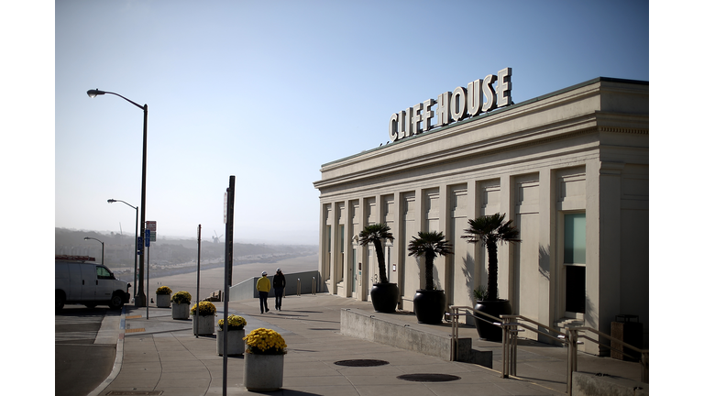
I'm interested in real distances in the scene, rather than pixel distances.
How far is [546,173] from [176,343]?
37.1ft

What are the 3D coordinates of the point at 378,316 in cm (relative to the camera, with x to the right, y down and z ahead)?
(73, 330, 1706)

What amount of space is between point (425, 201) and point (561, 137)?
8.52 m

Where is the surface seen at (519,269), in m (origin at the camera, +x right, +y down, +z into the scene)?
(5.03, 2.16, 18.48)

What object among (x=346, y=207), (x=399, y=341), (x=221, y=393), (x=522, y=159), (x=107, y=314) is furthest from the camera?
(x=346, y=207)

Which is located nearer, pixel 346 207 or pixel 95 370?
pixel 95 370

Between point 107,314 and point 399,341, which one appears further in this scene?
point 107,314

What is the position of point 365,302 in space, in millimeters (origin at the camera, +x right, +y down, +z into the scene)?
(625, 4936, 28906)

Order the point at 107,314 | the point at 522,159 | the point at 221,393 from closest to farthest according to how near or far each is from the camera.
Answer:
the point at 221,393 → the point at 522,159 → the point at 107,314

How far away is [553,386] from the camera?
10820 mm

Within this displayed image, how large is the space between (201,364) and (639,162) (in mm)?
11513

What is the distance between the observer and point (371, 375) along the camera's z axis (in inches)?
455

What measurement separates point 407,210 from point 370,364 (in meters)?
13.7

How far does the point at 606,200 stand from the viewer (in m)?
15.1

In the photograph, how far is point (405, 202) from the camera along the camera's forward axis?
26234 millimetres

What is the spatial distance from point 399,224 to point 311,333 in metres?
8.04

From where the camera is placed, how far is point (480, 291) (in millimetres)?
19469

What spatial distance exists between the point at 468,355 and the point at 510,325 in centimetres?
165

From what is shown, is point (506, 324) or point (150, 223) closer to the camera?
point (506, 324)

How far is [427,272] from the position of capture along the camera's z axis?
20766mm

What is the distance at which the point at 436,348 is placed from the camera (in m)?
13.4

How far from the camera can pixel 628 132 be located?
15266mm

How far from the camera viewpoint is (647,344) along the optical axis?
1445 centimetres
